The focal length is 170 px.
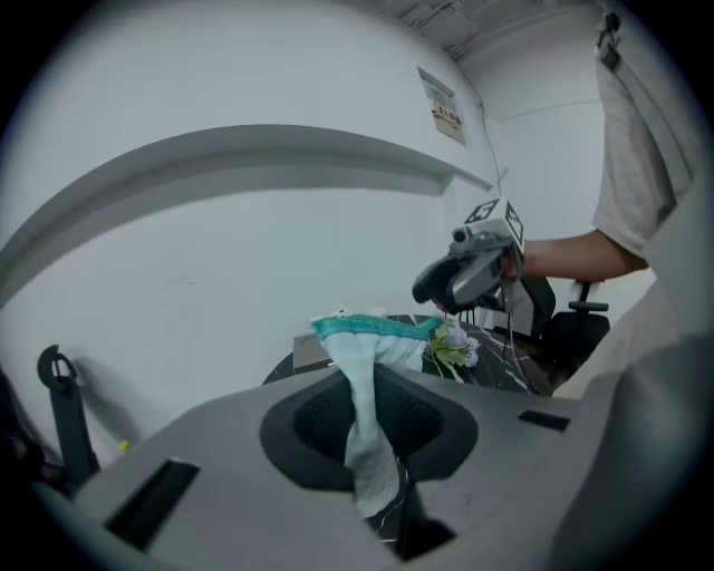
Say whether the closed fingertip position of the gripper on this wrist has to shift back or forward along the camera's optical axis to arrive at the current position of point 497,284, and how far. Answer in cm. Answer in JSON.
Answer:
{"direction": "forward", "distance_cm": 8.1}

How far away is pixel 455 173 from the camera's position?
0.89m

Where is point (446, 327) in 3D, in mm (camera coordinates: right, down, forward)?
(256, 129, 461)

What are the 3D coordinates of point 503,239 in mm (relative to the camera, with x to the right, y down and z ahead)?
(181, -57, 172)

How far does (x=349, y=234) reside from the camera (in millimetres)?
701

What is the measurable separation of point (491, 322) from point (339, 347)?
2001 mm

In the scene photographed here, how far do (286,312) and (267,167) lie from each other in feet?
1.81

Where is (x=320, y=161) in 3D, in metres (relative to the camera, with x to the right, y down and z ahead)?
(-0.161, -0.499, 0.586)

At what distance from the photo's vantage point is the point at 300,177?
0.56 metres

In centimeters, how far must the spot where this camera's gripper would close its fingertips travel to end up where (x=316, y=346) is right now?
47.3

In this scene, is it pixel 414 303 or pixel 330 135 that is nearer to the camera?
pixel 330 135

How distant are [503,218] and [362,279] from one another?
0.63 m

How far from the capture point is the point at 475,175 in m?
0.94

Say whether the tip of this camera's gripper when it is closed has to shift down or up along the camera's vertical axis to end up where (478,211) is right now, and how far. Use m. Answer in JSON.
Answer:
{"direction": "up", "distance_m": 0.166}

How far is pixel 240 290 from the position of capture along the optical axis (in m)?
0.52

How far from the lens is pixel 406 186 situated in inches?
32.44

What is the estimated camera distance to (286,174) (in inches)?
21.07

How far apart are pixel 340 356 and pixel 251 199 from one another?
63.9cm

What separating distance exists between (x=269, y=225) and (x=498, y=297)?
65.8cm

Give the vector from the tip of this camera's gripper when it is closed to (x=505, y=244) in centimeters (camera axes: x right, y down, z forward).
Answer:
(16.6, -10.0, 5.2)

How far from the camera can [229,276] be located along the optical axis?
0.49 meters

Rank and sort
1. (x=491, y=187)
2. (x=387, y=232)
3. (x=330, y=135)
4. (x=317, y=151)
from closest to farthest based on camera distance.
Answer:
(x=330, y=135)
(x=317, y=151)
(x=387, y=232)
(x=491, y=187)

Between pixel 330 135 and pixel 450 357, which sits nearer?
pixel 450 357

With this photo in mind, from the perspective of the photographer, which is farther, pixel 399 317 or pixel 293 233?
pixel 399 317

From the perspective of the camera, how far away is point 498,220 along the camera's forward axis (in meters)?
0.17

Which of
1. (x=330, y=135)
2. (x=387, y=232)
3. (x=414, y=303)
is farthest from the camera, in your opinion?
(x=414, y=303)

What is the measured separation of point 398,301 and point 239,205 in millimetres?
842
